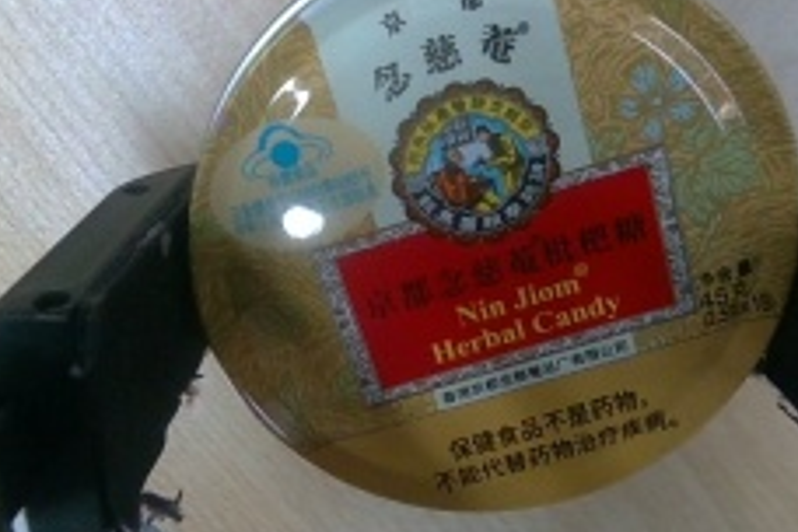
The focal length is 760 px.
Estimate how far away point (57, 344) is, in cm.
6.6
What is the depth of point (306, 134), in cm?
7.8
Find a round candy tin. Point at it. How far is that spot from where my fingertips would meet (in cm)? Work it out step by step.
Where the fingertips would meet: at (464, 240), depth: about 11.2 cm
Round candy tin: at (495, 208), depth: about 8.0 cm
Forward = object depth - fingertip depth = 8.0 - 11.2 = -3.2 cm
Right of the fingertips: about 0.1 cm
Down from the fingertips: about -0.6 cm
Total distance = sqrt(forward^2 + right^2 + down^2) = sqrt((-3.2)^2 + 0.1^2 + (-0.6)^2) = 3.3 cm
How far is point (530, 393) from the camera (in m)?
0.085
